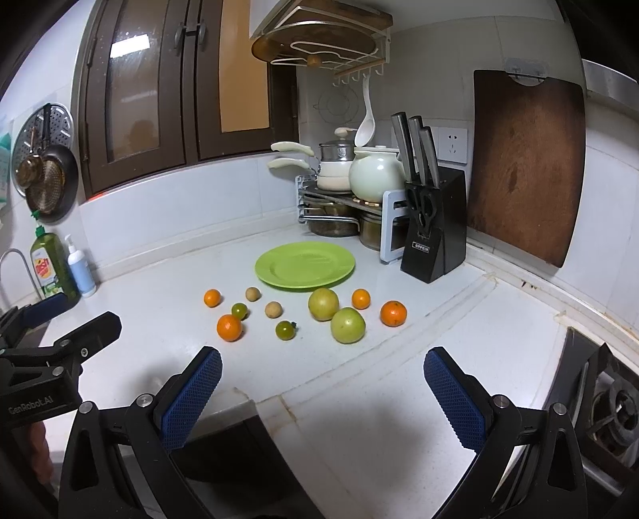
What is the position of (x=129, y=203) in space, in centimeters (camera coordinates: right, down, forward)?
(-55.3, -20.2, 52.3)

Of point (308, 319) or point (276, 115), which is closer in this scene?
point (308, 319)

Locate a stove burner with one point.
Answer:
(611, 403)

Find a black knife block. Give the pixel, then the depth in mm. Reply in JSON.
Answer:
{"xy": [433, 235], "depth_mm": 442}

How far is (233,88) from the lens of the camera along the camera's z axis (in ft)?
1.957

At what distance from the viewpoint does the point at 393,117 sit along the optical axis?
1.140 ft

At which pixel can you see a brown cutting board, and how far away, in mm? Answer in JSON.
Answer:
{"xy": [522, 167], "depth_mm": 339}

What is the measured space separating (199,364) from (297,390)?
217 mm

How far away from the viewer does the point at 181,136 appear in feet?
1.901

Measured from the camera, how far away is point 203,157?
25.42 inches

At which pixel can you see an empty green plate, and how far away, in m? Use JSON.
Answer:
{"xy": [306, 264], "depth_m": 0.557}

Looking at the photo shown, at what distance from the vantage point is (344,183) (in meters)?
0.638

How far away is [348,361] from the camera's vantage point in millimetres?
316

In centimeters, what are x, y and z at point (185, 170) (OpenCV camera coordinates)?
(-39.6, -29.9, 58.4)

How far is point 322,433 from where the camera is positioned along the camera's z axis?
22.5cm

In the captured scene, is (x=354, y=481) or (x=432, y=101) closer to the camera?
(x=354, y=481)

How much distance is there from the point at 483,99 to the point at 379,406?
1.991ft

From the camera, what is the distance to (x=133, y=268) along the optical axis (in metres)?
0.580

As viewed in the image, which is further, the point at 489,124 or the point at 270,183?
the point at 270,183

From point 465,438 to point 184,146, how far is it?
2.784 feet

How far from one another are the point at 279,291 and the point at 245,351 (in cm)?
15.7
